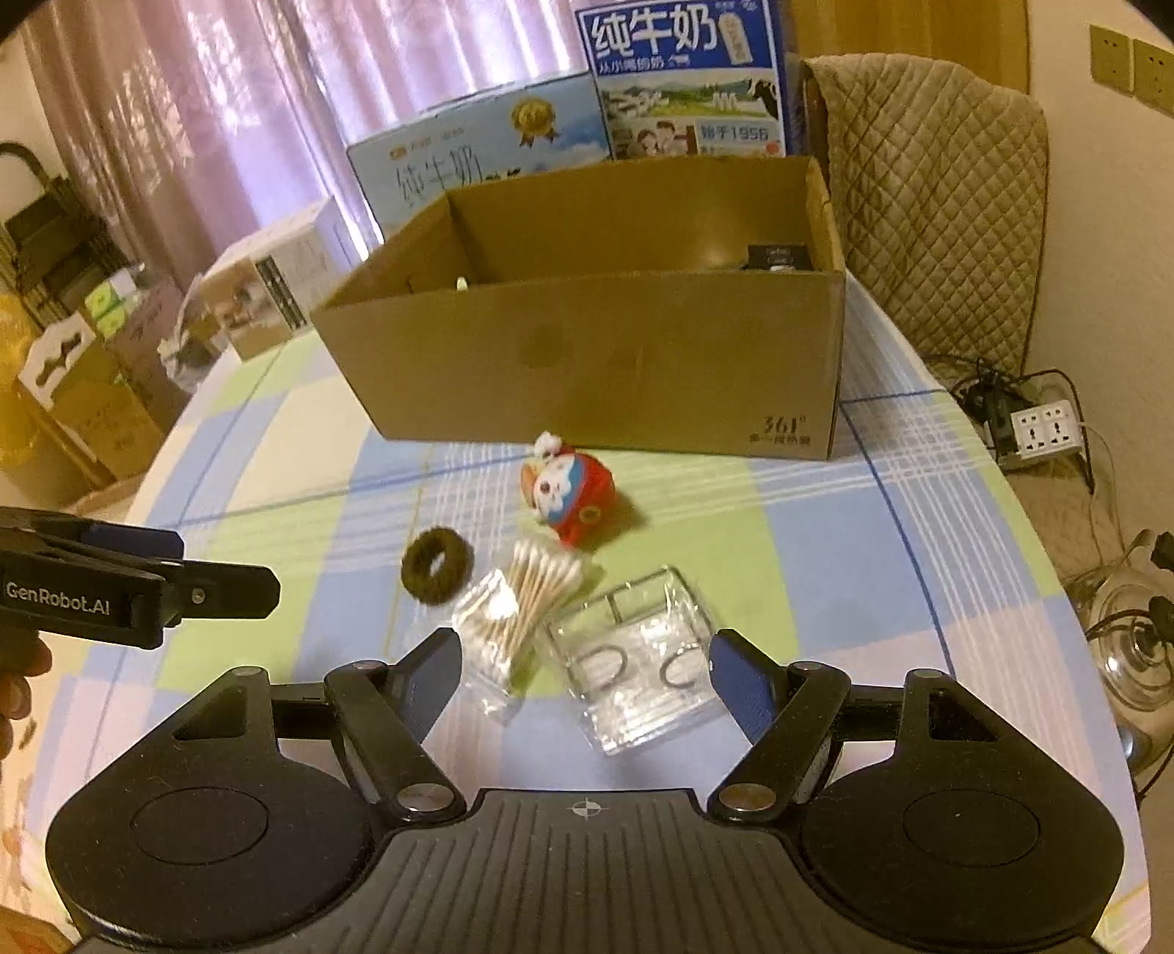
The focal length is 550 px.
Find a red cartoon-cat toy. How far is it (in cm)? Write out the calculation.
Position in the image: (573, 492)
Edges: (536, 515), (591, 455)
Span in pixels = √((591 − 536)² + (515 − 455)²) = 81 px
Actual span ≈ 4.4 cm
Depth = focal length × actual span ÷ span in pixels = 550 × 4.4 ÷ 81 = 29.9 cm
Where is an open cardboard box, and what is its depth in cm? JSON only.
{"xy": [608, 366], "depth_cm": 30.1}
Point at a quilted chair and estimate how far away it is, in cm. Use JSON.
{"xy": [938, 197], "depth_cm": 55.0}
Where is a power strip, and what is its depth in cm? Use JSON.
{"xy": [1041, 434], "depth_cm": 56.9}
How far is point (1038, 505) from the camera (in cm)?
57.9
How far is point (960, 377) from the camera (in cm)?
74.5
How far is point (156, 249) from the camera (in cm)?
127.8
